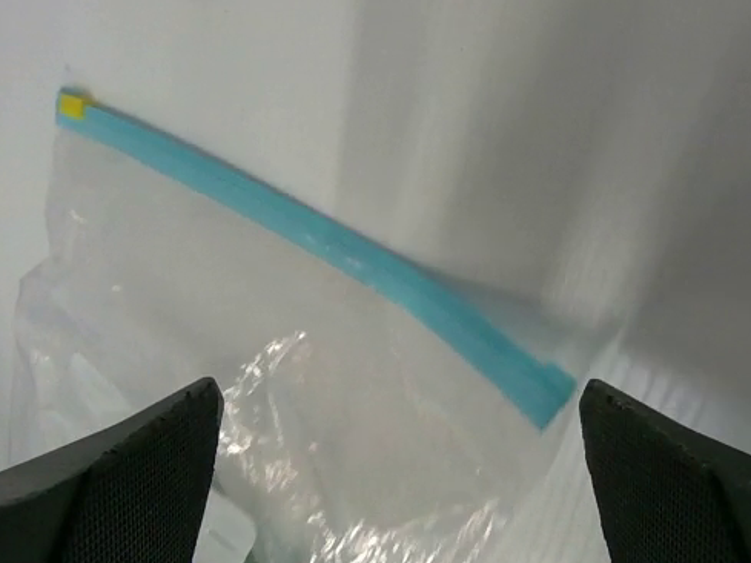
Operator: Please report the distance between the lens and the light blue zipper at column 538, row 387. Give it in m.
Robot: 0.164 meters.
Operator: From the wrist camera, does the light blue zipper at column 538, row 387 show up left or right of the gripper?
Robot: Right.
